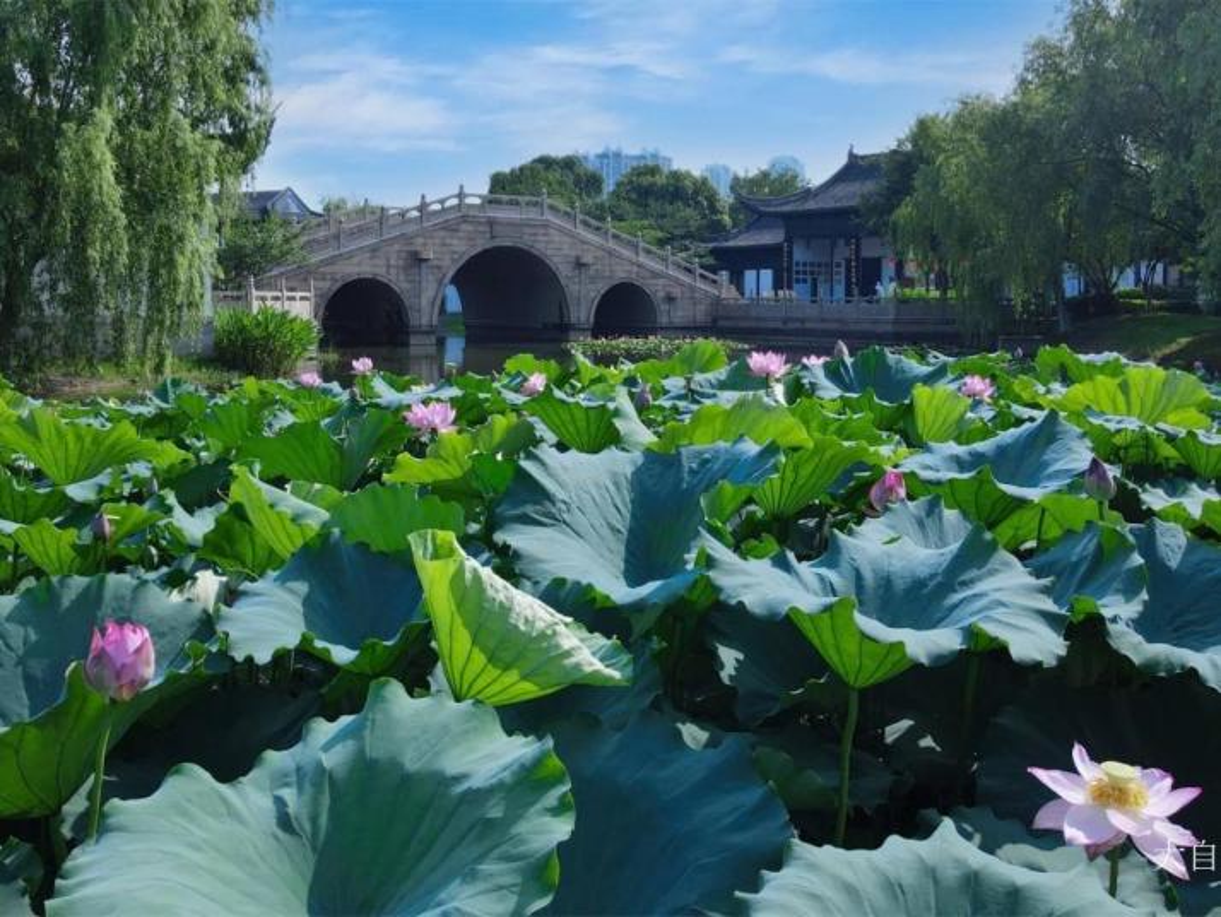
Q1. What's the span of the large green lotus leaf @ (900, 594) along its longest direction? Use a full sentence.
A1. A ruler laid along the large green lotus leaf @ (900, 594) would read about 0.48m.

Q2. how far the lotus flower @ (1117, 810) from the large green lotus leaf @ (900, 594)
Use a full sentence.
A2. The estimated distance from the large green lotus leaf @ (900, 594) to the lotus flower @ (1117, 810) is 0.40m.

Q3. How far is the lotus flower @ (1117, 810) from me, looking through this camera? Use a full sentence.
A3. By my estimate, the lotus flower @ (1117, 810) is 2.34m from the camera.

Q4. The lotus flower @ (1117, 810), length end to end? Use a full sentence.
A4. The object referred to as the lotus flower @ (1117, 810) is roughly 0.24m long.

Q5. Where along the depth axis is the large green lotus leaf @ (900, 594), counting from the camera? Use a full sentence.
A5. The range from the camera to the large green lotus leaf @ (900, 594) is 2.40m.

